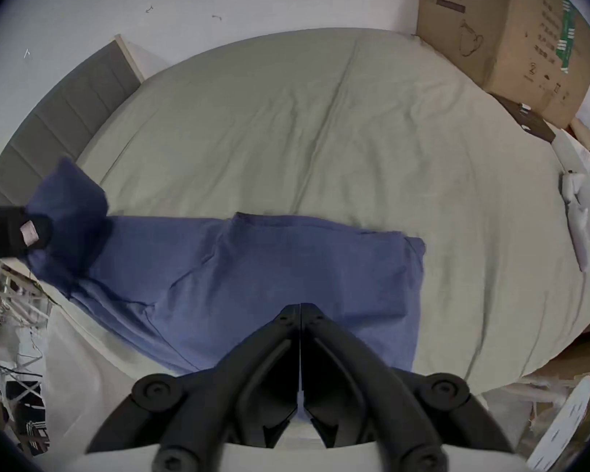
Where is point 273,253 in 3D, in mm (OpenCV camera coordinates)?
(-20, 16, 192)

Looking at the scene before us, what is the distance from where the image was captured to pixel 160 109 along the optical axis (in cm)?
42.1

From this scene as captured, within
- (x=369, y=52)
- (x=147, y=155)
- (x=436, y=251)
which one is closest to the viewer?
(x=436, y=251)

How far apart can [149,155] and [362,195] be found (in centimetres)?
39.5

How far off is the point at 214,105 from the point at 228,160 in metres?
0.20

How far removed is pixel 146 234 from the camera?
0.23m

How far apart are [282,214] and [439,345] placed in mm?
203

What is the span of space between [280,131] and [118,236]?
30.1 centimetres

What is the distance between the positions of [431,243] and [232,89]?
0.47 meters

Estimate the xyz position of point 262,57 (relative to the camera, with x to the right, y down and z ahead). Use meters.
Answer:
(-0.100, -0.524, 0.452)

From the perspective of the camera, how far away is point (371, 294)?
16.2 centimetres

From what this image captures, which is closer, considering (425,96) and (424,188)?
(424,188)

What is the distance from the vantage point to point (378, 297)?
0.16m

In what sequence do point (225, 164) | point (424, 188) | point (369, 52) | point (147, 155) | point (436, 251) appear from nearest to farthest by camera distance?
point (436, 251)
point (424, 188)
point (225, 164)
point (147, 155)
point (369, 52)

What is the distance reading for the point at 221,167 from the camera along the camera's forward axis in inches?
10.41

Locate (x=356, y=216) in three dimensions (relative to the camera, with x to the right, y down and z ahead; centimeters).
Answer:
(6.3, -1.9, 20.4)

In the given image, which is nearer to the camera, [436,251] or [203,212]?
[436,251]

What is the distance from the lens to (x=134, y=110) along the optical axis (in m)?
0.50

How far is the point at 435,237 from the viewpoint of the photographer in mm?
181

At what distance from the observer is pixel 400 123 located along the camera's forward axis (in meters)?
0.25

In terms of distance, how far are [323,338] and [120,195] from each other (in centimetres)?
41.7

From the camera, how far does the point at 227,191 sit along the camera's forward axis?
0.799 feet

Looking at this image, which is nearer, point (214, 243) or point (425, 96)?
point (214, 243)
